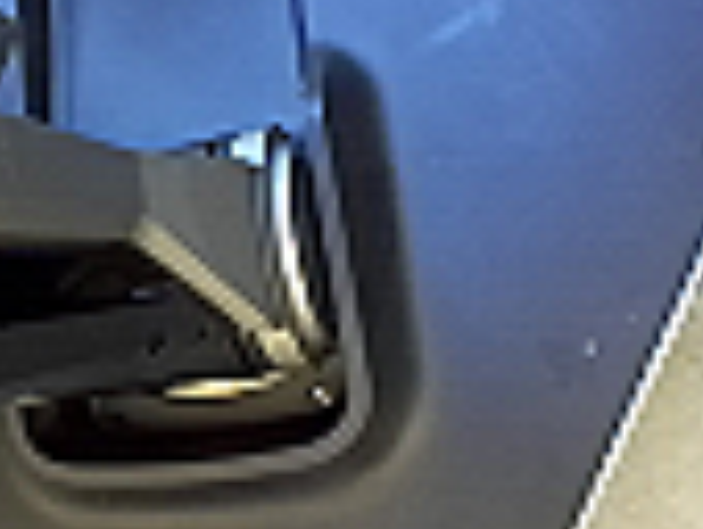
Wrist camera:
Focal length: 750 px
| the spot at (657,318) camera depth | 14 inches |
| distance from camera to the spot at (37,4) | 19 inches |
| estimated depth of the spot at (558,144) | 15 inches |
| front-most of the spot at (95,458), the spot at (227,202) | the spot at (227,202) |
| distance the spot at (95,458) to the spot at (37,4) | 12 inches |
